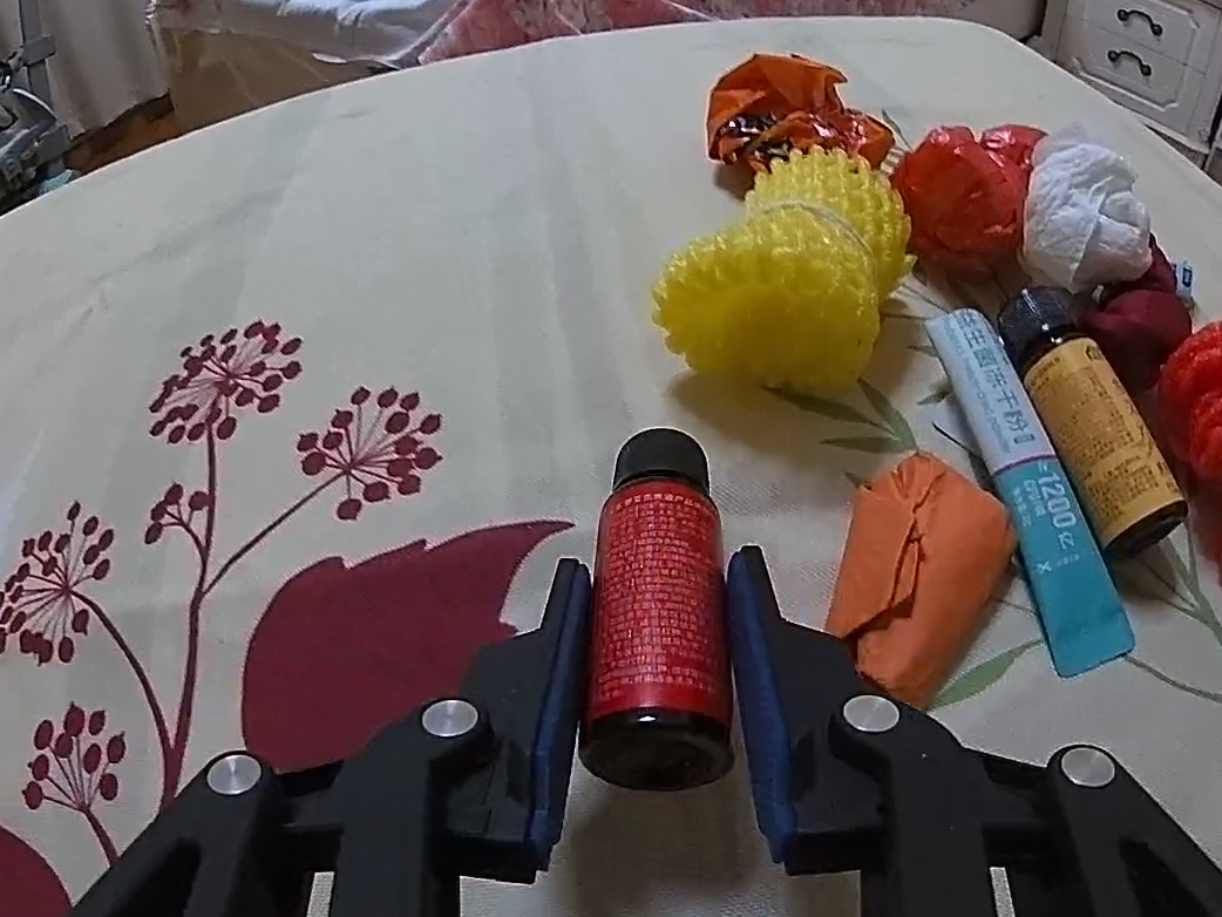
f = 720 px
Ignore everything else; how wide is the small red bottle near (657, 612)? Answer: 0.021 meters
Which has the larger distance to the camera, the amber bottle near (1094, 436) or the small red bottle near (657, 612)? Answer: The amber bottle
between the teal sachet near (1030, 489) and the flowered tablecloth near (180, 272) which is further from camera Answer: The flowered tablecloth
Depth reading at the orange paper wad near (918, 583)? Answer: 0.132 meters
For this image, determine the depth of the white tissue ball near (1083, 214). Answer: 0.171 meters
